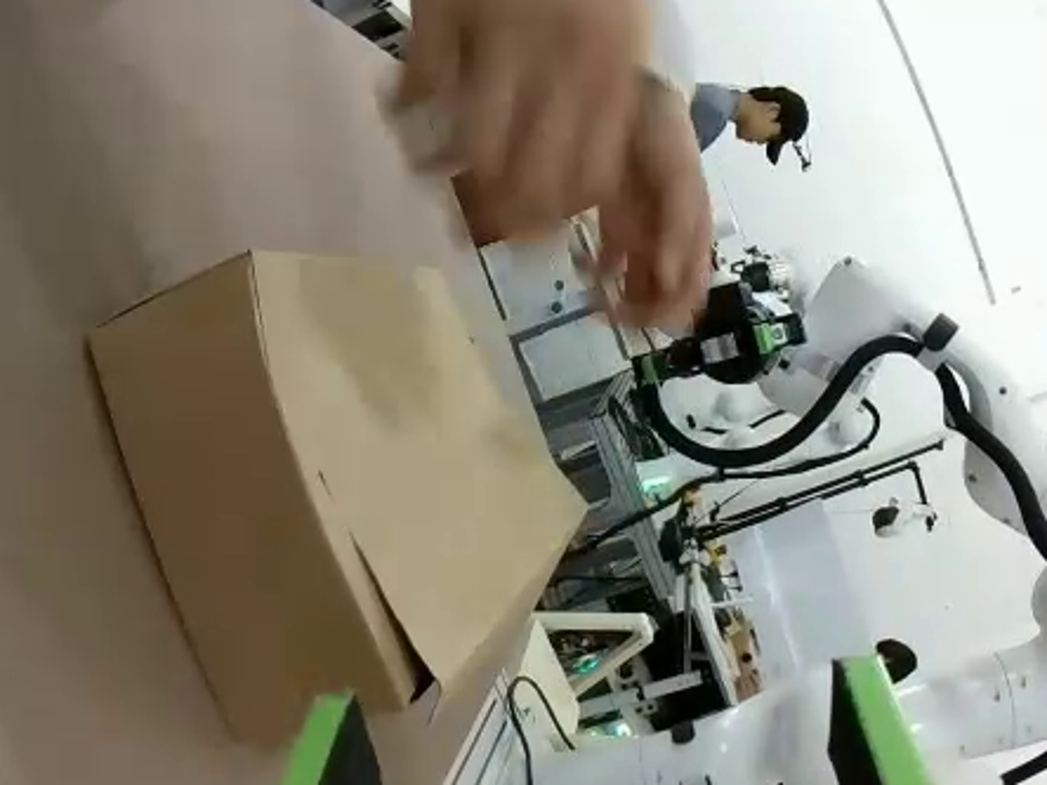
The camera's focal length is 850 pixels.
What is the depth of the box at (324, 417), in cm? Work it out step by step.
Physical size: about 18.2 cm
Opposite edges: (260, 252), (430, 687)
Size in the image = sqrt((430 - 260)^2 + (687 - 252)^2) = 467 px
Distance from the camera = focal length * physical size / size in the image = 850 * 18.2 / 467 = 33.1 cm
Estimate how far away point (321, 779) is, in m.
0.114
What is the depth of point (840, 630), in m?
2.473
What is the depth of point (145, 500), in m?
0.309
